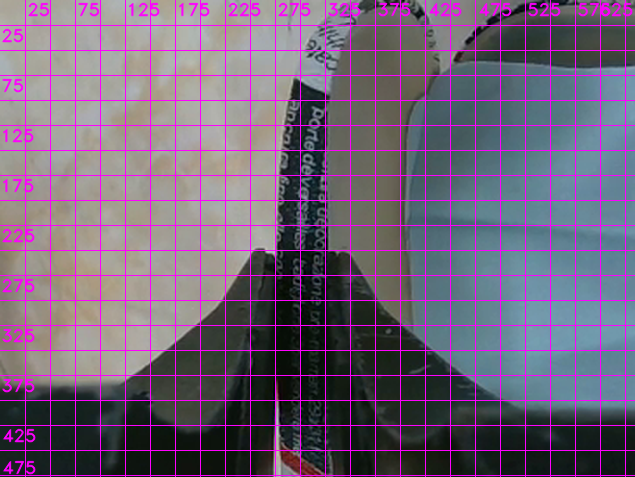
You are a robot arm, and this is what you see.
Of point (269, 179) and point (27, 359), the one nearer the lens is point (269, 179).
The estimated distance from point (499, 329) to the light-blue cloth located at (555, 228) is 29 mm.
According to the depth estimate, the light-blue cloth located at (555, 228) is 149 mm from the camera.
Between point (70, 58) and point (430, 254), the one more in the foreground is point (430, 254).
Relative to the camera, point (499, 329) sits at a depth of 164 mm.
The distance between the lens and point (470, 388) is 82 mm.
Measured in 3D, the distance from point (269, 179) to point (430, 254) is 81 mm.
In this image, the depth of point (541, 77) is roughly 142 mm.
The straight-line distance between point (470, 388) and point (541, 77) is 84 mm.
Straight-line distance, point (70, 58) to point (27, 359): 158 mm.
